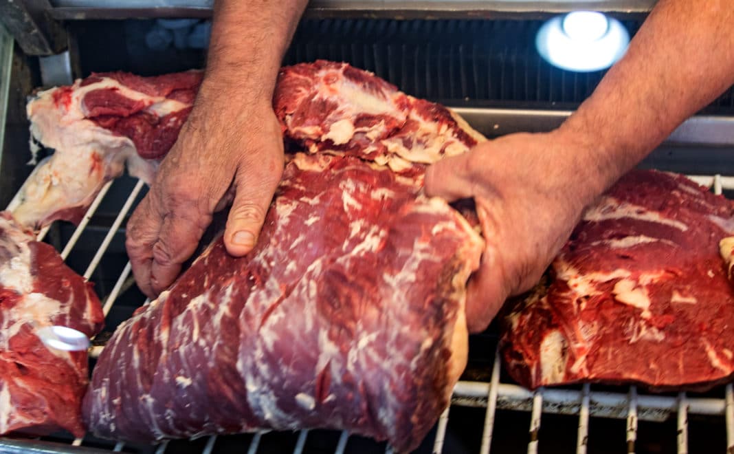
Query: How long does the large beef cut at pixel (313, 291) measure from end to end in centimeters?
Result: 34
